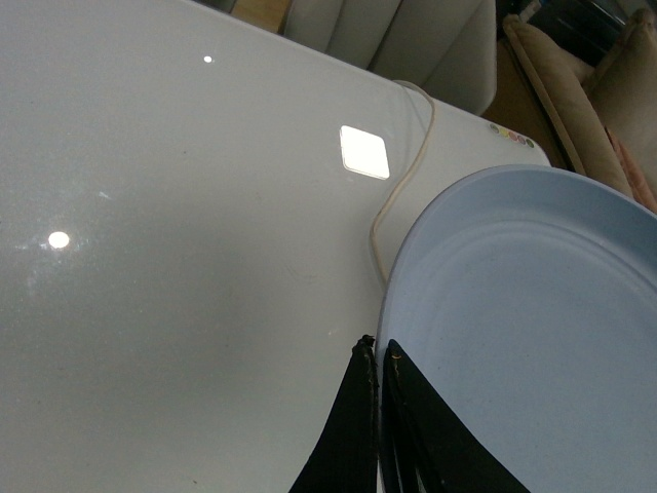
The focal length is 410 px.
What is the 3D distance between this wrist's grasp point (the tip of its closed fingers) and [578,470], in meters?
0.08

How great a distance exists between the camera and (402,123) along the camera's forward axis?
2.148 feet

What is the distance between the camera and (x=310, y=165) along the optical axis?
0.51 metres

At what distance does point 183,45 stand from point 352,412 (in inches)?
21.81

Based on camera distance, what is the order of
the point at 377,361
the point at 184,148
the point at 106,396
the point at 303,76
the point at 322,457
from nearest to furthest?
the point at 322,457, the point at 377,361, the point at 106,396, the point at 184,148, the point at 303,76

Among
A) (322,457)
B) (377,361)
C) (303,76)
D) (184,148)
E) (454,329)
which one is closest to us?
(322,457)

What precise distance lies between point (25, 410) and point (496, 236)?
315mm

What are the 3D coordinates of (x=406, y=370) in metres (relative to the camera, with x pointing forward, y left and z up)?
(0.085, -0.016, -0.024)

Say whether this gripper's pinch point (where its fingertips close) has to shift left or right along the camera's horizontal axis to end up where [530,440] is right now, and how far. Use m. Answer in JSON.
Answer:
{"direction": "right", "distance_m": 0.052}

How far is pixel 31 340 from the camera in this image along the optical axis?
0.29 metres

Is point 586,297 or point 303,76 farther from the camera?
point 303,76

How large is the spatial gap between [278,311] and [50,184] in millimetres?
230

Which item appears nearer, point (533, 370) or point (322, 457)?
point (322, 457)

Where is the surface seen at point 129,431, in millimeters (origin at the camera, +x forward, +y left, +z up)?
(297, 146, -131)

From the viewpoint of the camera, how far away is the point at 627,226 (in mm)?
171

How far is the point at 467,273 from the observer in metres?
0.14

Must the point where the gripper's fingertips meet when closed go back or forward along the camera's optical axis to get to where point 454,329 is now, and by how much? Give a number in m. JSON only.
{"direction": "forward", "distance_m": 0.032}

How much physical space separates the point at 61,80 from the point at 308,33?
1.390 feet

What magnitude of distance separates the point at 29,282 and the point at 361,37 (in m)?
0.71

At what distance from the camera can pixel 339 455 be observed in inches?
2.53

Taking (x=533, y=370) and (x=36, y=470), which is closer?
(x=533, y=370)

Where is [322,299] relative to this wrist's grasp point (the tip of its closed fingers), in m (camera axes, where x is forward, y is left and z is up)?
(0.328, 0.015, -0.028)

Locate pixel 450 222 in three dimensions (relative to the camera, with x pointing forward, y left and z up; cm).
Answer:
(13.8, -4.1, 1.0)

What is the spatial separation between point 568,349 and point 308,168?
0.40m

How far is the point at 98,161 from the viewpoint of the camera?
1.257 feet

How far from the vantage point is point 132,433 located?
29.7 cm

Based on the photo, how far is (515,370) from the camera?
0.13 metres
